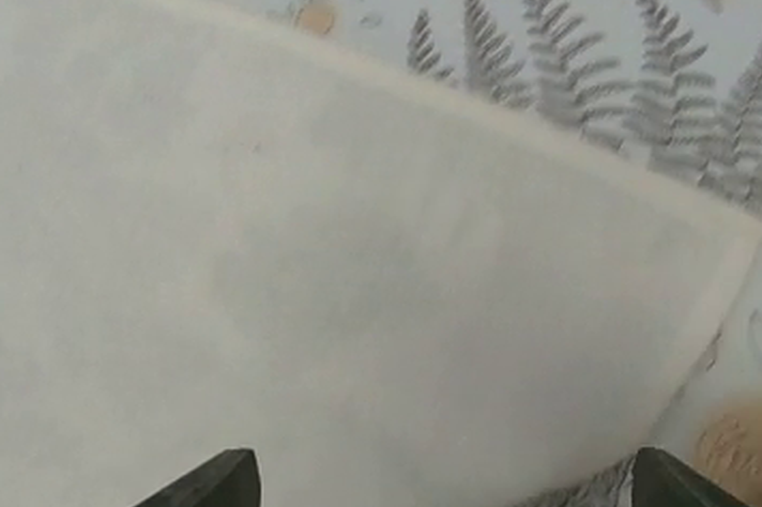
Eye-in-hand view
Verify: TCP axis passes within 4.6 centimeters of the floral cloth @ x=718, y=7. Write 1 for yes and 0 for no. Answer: 0
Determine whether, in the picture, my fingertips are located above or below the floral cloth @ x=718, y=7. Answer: below
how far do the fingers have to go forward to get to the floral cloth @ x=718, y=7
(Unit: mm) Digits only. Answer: 153
